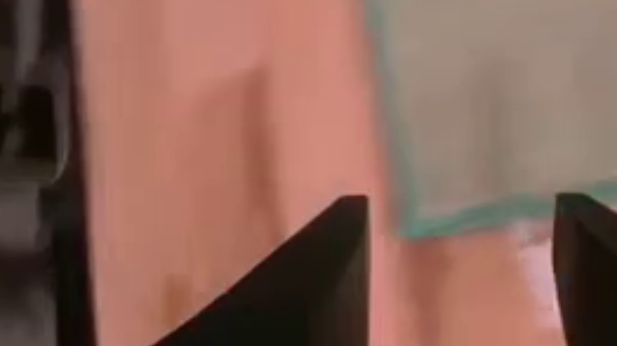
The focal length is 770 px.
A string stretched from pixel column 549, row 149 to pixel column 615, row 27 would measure 41mm.
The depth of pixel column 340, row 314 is 80mm.
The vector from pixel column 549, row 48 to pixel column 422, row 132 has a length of 49mm.
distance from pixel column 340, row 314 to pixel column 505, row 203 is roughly 159mm
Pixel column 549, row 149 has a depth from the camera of 221mm.
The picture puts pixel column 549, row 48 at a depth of 222mm.
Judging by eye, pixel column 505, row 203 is 229mm from the camera.
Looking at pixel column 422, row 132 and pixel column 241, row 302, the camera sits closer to pixel column 241, row 302.
